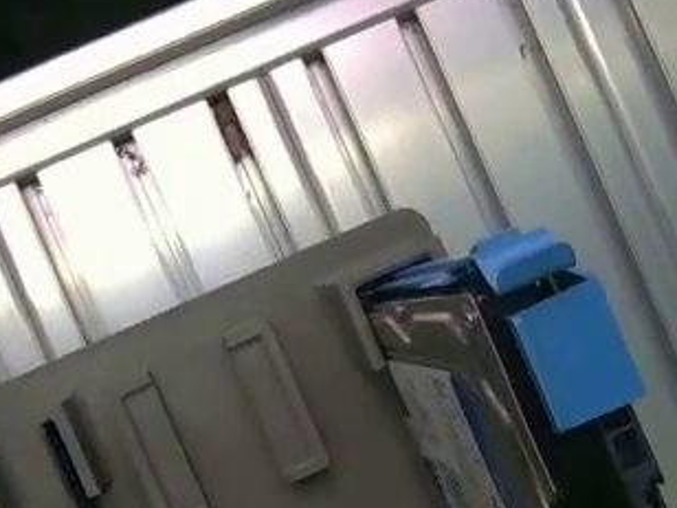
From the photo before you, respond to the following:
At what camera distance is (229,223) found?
334 mm

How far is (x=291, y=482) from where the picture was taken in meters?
0.320

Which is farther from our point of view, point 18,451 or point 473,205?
point 473,205

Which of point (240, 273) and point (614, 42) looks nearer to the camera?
point (240, 273)

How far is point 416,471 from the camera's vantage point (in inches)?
12.87

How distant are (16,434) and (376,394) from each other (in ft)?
0.443

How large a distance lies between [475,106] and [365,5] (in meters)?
0.058

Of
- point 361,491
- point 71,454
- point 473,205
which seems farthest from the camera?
point 473,205

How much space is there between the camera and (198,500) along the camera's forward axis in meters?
0.308

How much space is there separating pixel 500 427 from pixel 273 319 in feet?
0.453

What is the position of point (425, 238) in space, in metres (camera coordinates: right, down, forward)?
(0.032, -0.005, 0.338)

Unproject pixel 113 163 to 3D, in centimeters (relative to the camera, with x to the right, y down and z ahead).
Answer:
(-8.6, -3.5, 32.9)

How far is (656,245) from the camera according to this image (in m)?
0.359

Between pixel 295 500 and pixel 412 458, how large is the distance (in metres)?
0.046

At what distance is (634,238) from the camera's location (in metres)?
0.358

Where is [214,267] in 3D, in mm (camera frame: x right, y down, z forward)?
(-48, 5, 332)

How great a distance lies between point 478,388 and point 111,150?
18.5 cm

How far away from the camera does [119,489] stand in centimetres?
31.2

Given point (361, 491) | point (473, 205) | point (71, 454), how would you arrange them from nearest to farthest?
point (71, 454) < point (361, 491) < point (473, 205)

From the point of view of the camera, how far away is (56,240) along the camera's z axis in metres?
0.327

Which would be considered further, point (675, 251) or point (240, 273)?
point (675, 251)

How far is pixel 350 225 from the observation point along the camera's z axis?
1.116ft

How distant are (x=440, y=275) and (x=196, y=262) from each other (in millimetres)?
138
